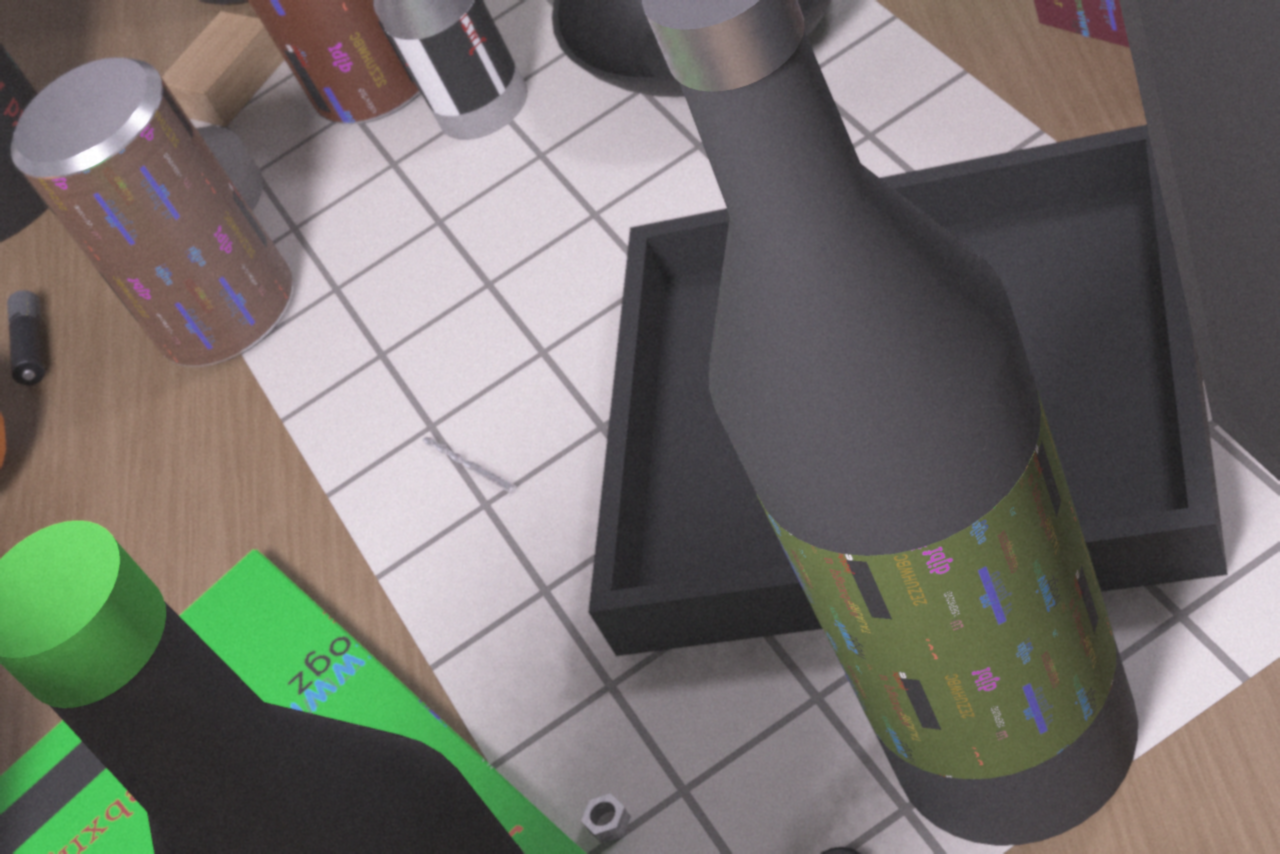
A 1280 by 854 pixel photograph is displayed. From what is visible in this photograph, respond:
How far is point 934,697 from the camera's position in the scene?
55.9 cm

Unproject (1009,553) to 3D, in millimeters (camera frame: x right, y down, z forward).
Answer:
(92, 32, 522)

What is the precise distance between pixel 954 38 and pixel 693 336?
0.177m

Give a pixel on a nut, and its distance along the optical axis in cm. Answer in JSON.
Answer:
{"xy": [599, 810], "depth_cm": 67.1}

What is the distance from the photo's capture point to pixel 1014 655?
0.548 m

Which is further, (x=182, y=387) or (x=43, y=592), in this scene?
(x=182, y=387)

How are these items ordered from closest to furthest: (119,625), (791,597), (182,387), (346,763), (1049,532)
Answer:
(119,625) → (346,763) → (1049,532) → (791,597) → (182,387)

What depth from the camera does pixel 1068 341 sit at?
728 millimetres

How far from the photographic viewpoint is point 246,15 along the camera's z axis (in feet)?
3.439

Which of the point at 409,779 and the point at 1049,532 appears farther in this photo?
the point at 1049,532

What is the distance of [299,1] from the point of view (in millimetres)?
898

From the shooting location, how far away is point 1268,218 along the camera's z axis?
0.453m

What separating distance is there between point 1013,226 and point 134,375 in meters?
0.381

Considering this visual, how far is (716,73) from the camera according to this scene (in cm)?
42.6

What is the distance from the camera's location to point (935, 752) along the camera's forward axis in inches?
22.98

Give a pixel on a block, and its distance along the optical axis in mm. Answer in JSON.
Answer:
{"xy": [223, 68], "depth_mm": 982}

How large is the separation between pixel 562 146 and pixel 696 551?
243 mm

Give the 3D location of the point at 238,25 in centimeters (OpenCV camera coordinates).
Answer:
(-19.3, -19.3, 100.2)

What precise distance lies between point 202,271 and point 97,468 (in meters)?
0.097
